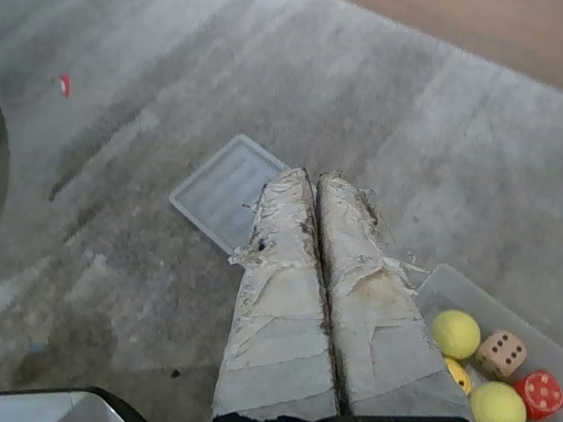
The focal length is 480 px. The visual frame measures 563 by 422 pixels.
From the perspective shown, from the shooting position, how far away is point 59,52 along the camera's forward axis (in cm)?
105.2

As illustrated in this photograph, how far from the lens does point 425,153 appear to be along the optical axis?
2.739ft

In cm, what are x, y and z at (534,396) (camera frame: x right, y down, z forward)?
(31.0, 22.8, 59.1)

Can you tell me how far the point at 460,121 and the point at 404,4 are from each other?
332 mm

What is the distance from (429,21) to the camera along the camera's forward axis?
99.5cm

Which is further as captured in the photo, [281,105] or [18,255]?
[281,105]

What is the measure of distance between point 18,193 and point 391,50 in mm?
763

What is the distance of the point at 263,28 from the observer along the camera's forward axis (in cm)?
102.4

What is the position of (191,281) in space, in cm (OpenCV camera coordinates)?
(-14.4, 11.2, 76.1)

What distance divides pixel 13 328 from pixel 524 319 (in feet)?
2.544

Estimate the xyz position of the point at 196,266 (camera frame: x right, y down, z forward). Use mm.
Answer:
(-138, 90, 773)

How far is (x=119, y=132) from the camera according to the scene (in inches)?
36.33

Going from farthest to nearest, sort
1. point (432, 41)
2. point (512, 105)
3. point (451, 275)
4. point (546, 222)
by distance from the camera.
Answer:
point (432, 41) → point (512, 105) → point (546, 222) → point (451, 275)

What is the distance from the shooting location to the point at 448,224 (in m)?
0.767

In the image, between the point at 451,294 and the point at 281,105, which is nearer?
the point at 451,294

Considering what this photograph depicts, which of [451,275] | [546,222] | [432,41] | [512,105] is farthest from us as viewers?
[432,41]

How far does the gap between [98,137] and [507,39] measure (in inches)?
32.34

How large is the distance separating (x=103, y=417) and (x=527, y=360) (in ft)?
1.710

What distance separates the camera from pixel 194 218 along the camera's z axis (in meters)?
0.807

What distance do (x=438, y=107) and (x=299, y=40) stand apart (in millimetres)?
319

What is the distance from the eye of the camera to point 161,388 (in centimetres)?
68.7

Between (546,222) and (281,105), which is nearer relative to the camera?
(546,222)

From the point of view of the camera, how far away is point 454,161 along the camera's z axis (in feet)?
2.695
